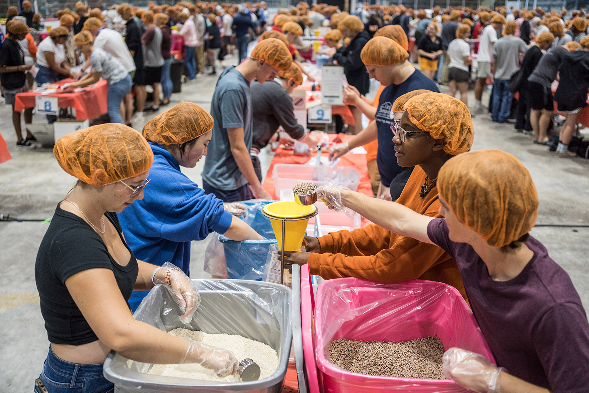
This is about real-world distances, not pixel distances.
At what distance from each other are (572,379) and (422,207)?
0.77m

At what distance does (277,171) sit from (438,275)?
2315 mm

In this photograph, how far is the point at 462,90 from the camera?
841cm

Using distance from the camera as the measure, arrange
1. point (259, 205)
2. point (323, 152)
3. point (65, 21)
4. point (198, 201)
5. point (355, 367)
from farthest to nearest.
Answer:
1. point (65, 21)
2. point (323, 152)
3. point (259, 205)
4. point (198, 201)
5. point (355, 367)

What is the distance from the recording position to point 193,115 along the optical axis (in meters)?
1.87

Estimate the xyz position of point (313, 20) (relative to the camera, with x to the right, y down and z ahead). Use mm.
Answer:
(649, -5922, 14586)

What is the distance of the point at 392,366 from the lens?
1.40 metres

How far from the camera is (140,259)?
187cm

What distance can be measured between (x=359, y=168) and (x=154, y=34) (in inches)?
215

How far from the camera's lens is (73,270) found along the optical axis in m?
1.17

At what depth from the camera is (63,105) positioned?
604 cm

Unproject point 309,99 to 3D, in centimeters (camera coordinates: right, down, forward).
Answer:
(20, -132, 595)

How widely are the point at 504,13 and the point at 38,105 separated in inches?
474

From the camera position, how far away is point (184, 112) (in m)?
1.86

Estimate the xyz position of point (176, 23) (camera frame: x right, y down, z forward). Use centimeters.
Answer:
(-335, -491, 1236)

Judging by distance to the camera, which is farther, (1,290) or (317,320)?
(1,290)

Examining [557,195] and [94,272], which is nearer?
[94,272]

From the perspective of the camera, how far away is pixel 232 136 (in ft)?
8.82

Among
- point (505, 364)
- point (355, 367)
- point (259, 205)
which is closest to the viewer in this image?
point (505, 364)

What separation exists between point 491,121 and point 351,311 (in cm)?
817

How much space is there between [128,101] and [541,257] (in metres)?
7.66

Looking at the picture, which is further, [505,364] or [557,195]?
[557,195]

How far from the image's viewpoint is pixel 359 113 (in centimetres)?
586
